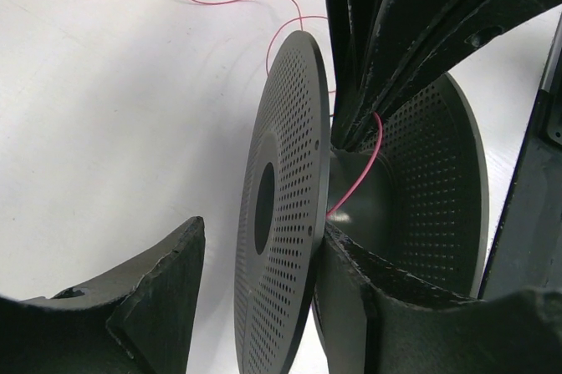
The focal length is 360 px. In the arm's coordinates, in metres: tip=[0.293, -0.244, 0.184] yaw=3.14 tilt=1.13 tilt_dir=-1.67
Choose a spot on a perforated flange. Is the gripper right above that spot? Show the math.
Perforated flange: pixel (282, 219)
Where the gripper would land: (224, 250)
Gap right in the picture ≈ 0.009 m
Gap up in the picture ≈ 0.003 m
Picture right, in the arm's axes = (cos(yaw), sin(yaw)) = (cos(3.14), sin(3.14)) = (-1.000, 0.002)
Picture up, in the arm's axes = (-sin(yaw), cos(yaw)) = (-0.002, -1.000)
Move = gap right × picture right + gap up × picture up = 0.009 × (-1.000, 0.002) + 0.003 × (-0.002, -1.000) = (-0.009, -0.003) m
Target = tip + move = (0.293, -0.244) + (-0.009, -0.003) = (0.284, -0.247) m
Distance to move = √((-0.009)² + (-0.003)²) = 0.009 m
Lined up (within 0.02 m)? 0.009 < 0.02, so yes
